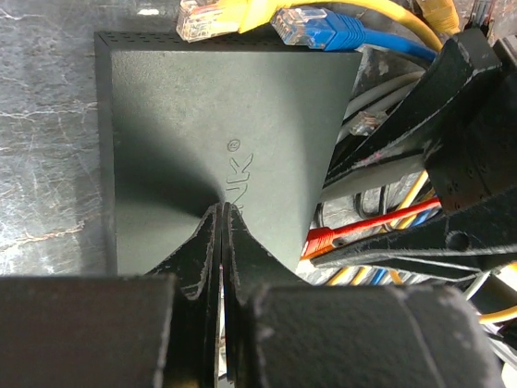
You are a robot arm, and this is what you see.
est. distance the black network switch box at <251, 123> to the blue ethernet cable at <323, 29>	4 centimetres
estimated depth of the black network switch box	14 centimetres
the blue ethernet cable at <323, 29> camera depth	13 centimetres
